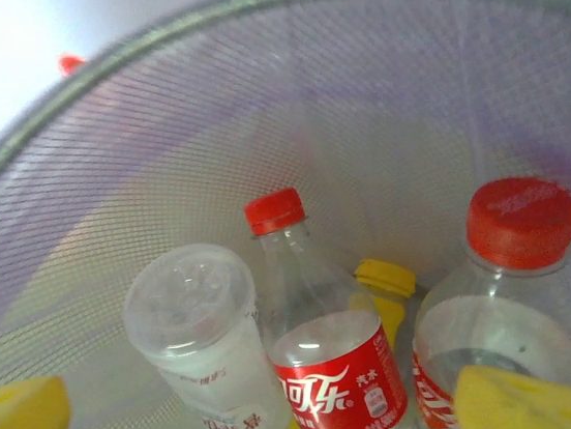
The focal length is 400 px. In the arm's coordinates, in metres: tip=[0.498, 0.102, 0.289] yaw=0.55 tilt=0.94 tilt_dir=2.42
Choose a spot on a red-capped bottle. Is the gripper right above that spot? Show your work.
Red-capped bottle: at (327, 346)
Going straight down, the gripper lands at: (352, 406)
Offset right in the picture ~ -0.005 m
Offset up in the picture ~ 0.026 m
Picture right, in the arm's axes = (cos(yaw), sin(yaw)) = (cos(0.55), sin(0.55)) = (0.853, 0.523)
Picture up, in the arm's axes = (-sin(yaw), cos(yaw)) = (-0.523, 0.853)
Move = offset right * picture right + offset up * picture up = -0.005 * (0.853, 0.523) + 0.026 * (-0.523, 0.853) = (-0.018, 0.020) m
Target = tip + move = (0.498, 0.102) + (-0.018, 0.020) = (0.480, 0.122) m
Distance to move = sqrt((-0.018)**2 + 0.020**2) = 0.027 m
Lined up (within 0.02 m)? 0.027 >= 0.02, so no
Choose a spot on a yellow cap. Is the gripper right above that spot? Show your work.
Yellow cap: at (380, 274)
Going straight down, the gripper lands at: (352, 406)
Offset right in the picture ~ 0.016 m
Offset up in the picture ~ 0.086 m
Picture right, in the arm's axes = (cos(yaw), sin(yaw)) = (cos(0.55), sin(0.55)) = (0.853, 0.523)
Picture up, in the arm's axes = (-sin(yaw), cos(yaw)) = (-0.523, 0.853)
Move = offset right * picture right + offset up * picture up = 0.016 * (0.853, 0.523) + 0.086 * (-0.523, 0.853) = (-0.031, 0.082) m
Target = tip + move = (0.498, 0.102) + (-0.031, 0.082) = (0.467, 0.184) m
Distance to move = sqrt((-0.031)**2 + 0.082**2) = 0.088 m
Lined up (within 0.02 m)? 0.088 >= 0.02, so no
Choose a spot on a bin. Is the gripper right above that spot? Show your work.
Bin: at (380, 97)
Going straight down, the gripper lands at: (352, 406)
Offset right in the picture ~ 0.038 m
Offset up in the picture ~ 0.099 m
Picture right, in the arm's axes = (cos(yaw), sin(yaw)) = (cos(0.55), sin(0.55)) = (0.853, 0.523)
Picture up, in the arm's axes = (-sin(yaw), cos(yaw)) = (-0.523, 0.853)
Move = offset right * picture right + offset up * picture up = 0.038 * (0.853, 0.523) + 0.099 * (-0.523, 0.853) = (-0.019, 0.104) m
Target = tip + move = (0.498, 0.102) + (-0.019, 0.104) = (0.479, 0.206) m
Distance to move = sqrt((-0.019)**2 + 0.104**2) = 0.106 m
Lined up (within 0.02 m)? 0.106 >= 0.02, so no
